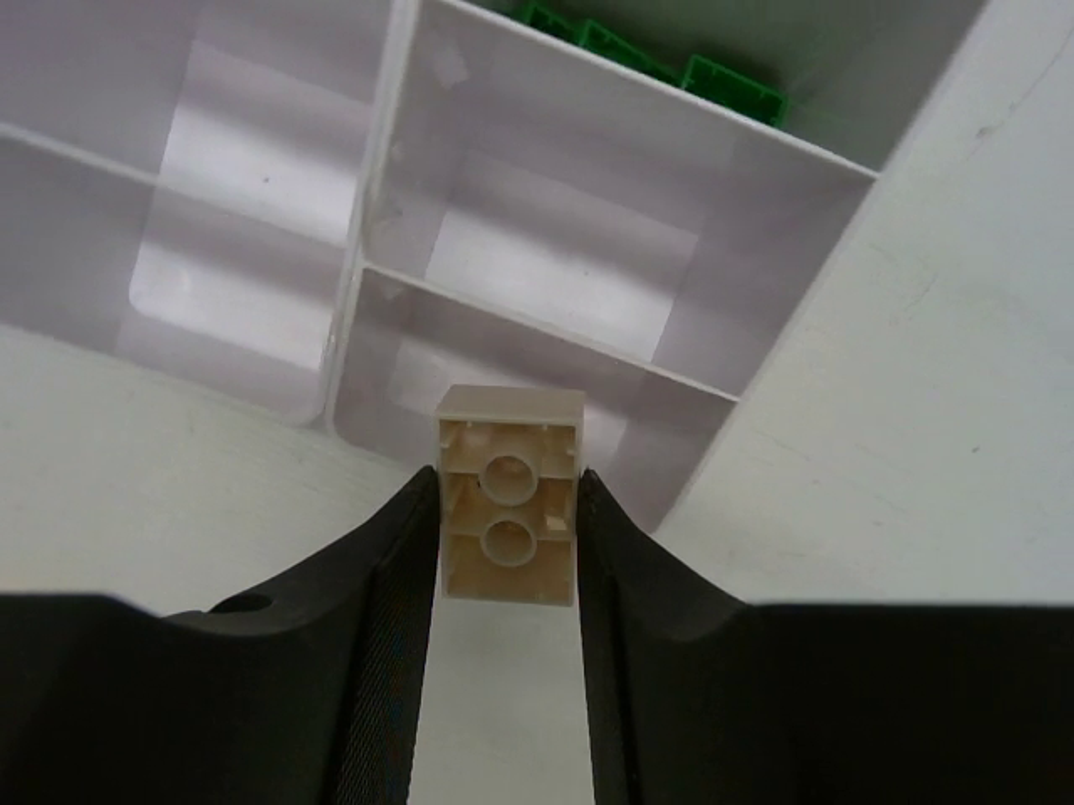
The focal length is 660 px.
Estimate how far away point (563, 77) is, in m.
0.131
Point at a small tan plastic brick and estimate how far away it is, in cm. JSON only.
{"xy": [509, 457], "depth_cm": 14.1}
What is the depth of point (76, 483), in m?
0.240
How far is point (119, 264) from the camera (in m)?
0.217
